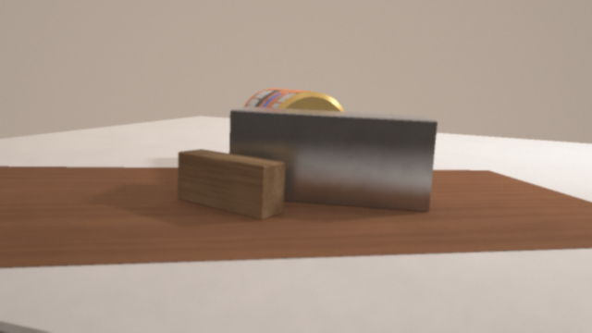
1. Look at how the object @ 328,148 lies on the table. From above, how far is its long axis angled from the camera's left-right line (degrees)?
7
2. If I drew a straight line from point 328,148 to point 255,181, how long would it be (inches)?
2.5
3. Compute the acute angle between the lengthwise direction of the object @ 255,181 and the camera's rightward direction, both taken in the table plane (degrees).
35
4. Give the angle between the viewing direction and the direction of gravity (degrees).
80
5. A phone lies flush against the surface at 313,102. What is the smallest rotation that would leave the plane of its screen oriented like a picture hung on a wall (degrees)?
1
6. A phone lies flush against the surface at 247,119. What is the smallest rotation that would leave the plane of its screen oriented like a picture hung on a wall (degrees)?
0
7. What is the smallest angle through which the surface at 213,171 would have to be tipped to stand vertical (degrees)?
0
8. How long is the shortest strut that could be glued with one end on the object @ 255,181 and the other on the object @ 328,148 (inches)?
0.3
